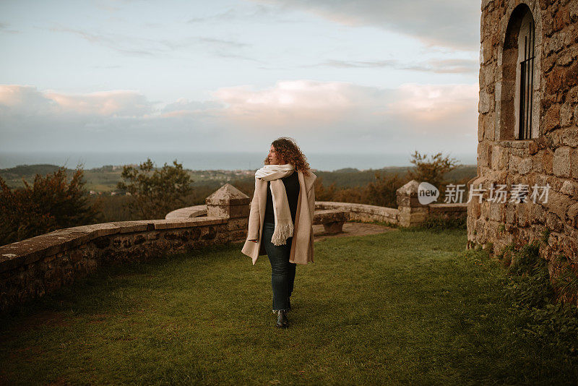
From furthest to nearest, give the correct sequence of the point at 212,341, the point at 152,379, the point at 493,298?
the point at 493,298, the point at 212,341, the point at 152,379

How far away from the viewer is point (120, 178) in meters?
17.3

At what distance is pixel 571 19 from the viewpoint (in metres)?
4.07

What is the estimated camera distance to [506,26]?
18.7 feet

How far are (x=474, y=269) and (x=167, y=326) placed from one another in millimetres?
4091

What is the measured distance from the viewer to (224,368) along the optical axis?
3180mm

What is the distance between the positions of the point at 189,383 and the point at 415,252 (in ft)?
17.2

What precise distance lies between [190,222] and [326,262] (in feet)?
8.08

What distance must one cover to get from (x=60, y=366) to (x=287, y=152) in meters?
2.72

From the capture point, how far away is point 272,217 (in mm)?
4164

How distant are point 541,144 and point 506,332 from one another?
7.63 feet

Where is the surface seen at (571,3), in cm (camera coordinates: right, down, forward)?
(281, -188, 405)

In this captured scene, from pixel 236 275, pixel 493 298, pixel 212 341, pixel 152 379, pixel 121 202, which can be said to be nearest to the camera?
pixel 152 379

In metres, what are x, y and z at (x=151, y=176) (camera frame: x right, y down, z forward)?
(-5.51, -0.65, 16.23)

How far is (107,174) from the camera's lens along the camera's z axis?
82.8 ft

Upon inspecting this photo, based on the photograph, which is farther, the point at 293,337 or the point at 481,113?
the point at 481,113

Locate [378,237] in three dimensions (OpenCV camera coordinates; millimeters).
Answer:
(1970, 973, 8883)

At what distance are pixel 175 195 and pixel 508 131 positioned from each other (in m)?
13.2

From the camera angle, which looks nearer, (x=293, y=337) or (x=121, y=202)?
(x=293, y=337)

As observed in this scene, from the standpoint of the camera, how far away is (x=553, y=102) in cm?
439

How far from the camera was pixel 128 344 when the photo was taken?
3.61 meters

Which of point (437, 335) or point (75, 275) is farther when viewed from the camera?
point (75, 275)

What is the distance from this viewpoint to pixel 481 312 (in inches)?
163
